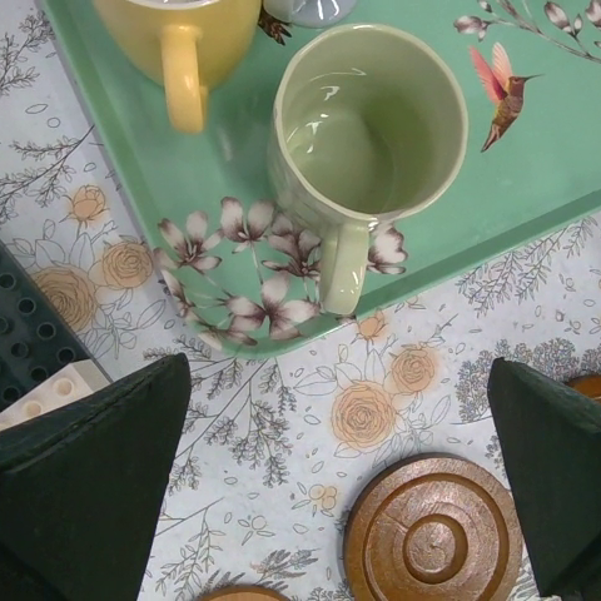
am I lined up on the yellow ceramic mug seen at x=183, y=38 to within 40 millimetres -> Nope.
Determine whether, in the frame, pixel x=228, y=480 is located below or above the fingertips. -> In the frame, pixel x=228, y=480 is below the fingertips.
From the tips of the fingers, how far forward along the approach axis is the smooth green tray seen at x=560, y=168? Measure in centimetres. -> Estimated 21.5 centimetres.
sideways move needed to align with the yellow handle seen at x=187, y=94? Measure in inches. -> About 2.5 inches left.
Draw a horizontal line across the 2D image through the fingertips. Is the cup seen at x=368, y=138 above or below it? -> In the 2D image, the cup seen at x=368, y=138 is above the fingertips.
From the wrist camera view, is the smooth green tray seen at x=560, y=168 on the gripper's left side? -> Nope.
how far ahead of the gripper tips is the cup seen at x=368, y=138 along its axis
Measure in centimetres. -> Something like 20.1 centimetres.
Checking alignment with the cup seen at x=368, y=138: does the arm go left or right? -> The cup seen at x=368, y=138? right.
